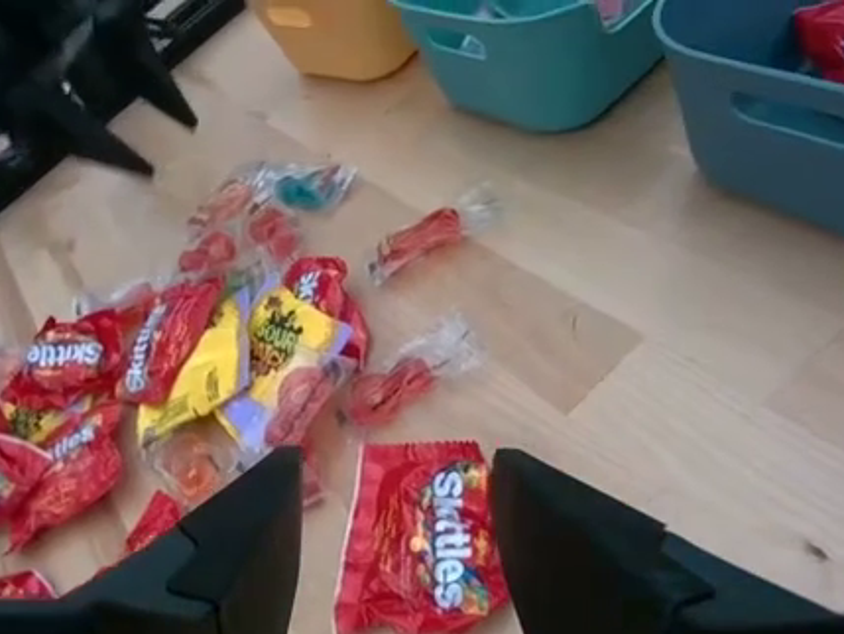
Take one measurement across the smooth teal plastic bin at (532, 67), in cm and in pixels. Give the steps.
Physical size ≈ 11.9 cm
Opposite edges: (429, 65), (652, 65)
Size in pixels = 652 - 429 = 223 px
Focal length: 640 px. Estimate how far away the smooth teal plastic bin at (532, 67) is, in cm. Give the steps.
Depth = focal length × physical size / size in pixels = 640 × 11.9 / 223 = 34.2 cm
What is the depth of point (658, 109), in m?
0.335
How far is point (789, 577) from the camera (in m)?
0.199
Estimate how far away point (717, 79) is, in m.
0.231
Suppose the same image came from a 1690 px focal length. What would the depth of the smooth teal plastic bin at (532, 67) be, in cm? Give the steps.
Depth = focal length × physical size / size in pixels = 1690 × 11.9 / 223 = 90.2 cm
